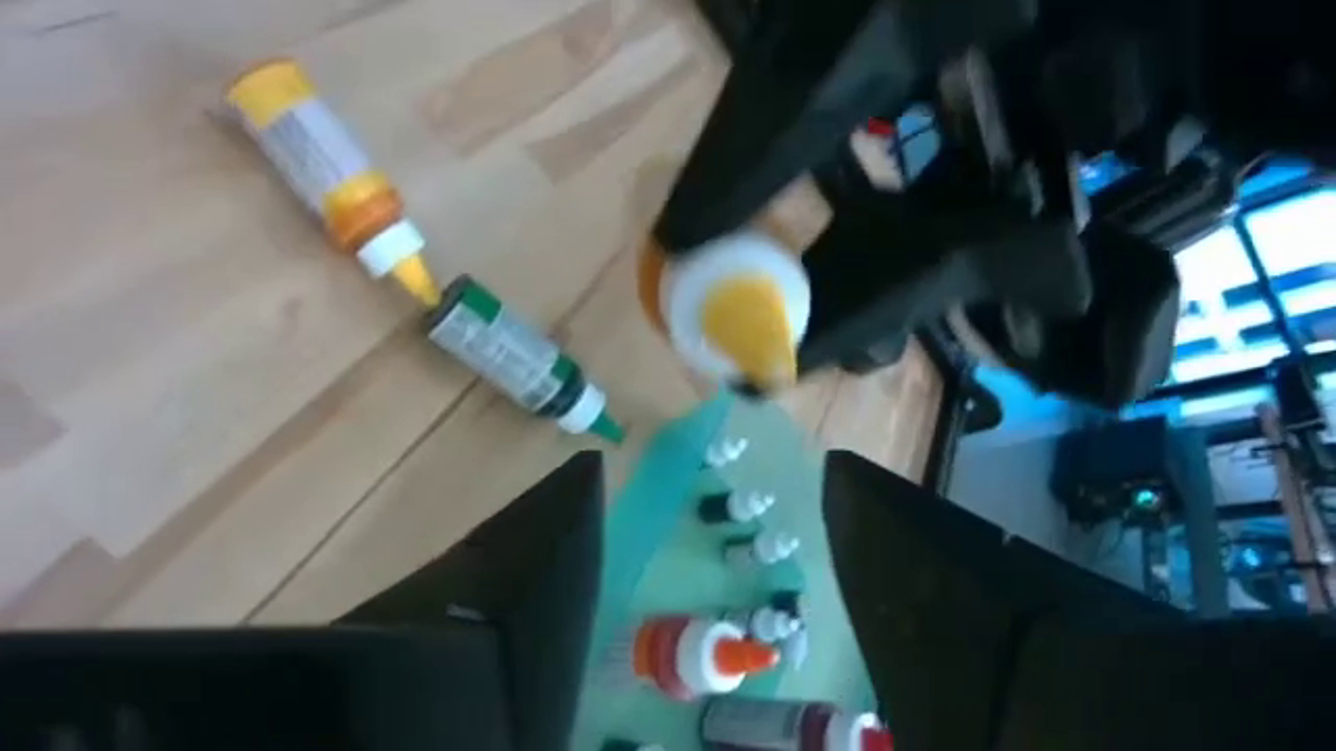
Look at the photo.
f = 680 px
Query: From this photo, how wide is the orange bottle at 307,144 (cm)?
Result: approx. 3.1 centimeters
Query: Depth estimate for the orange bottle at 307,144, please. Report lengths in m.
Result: approx. 0.283 meters
